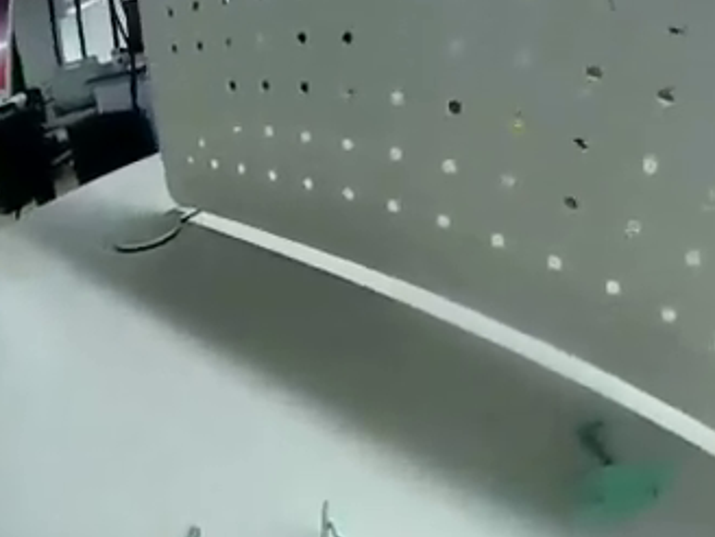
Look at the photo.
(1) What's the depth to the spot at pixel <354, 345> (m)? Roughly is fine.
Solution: 0.21 metres
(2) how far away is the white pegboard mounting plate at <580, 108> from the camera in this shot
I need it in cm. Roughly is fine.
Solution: 14 centimetres
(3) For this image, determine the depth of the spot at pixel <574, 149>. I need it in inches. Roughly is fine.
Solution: 6 inches
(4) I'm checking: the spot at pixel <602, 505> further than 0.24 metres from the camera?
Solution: no
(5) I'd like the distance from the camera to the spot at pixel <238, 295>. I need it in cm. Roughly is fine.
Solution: 24 centimetres
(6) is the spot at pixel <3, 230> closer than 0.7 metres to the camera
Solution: yes
